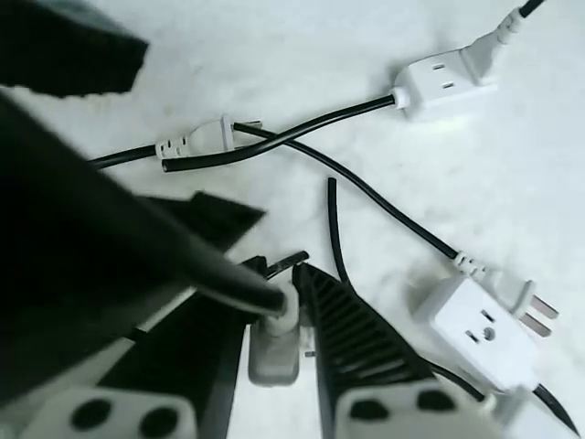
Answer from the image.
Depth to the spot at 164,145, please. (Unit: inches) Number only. 7.7
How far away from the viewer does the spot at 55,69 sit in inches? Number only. 2.8
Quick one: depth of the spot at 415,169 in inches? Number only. 8.5
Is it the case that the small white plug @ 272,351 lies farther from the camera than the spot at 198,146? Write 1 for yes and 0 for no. 0
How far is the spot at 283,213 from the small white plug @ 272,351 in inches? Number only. 3.6
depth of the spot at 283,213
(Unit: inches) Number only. 7.9
